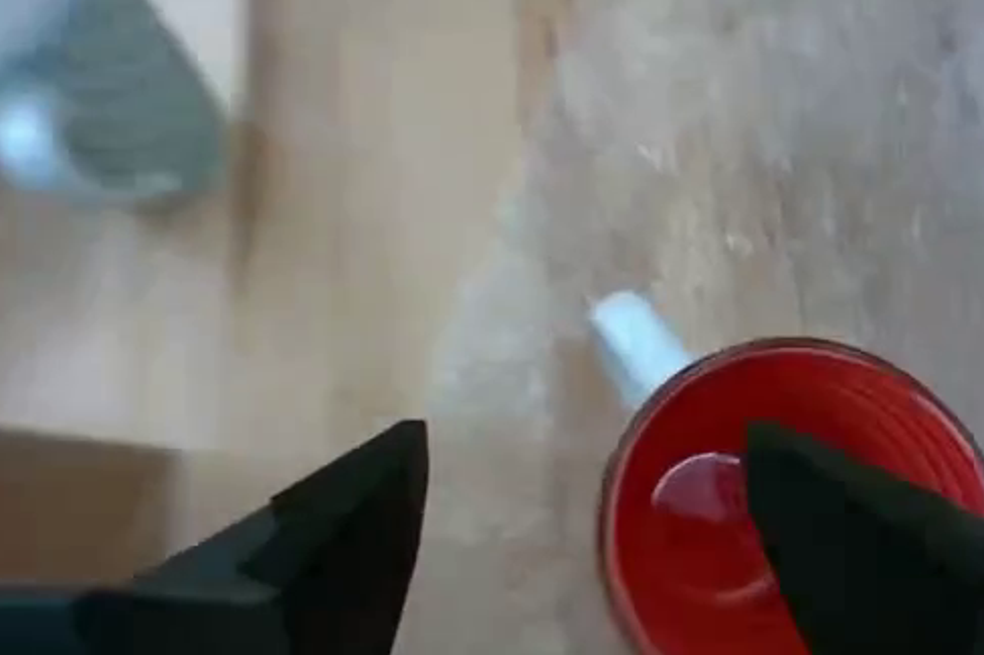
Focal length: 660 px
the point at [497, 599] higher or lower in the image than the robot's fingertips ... lower
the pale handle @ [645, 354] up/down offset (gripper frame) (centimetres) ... down by 4.5
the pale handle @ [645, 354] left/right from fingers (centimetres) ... right by 3.8
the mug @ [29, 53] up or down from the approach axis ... up
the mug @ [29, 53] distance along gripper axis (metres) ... 0.123
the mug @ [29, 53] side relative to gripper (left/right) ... left
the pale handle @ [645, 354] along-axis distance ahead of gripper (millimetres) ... 155
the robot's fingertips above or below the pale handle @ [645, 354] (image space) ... below
